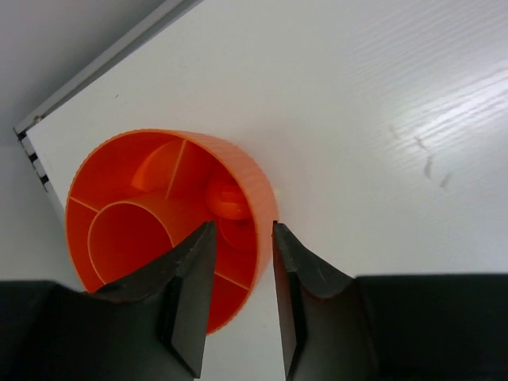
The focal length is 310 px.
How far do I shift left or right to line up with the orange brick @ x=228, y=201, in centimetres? I'd say 1.3 cm left.
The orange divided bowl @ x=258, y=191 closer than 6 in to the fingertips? Yes.
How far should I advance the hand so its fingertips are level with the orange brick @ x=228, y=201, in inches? Estimated 2.2 in.
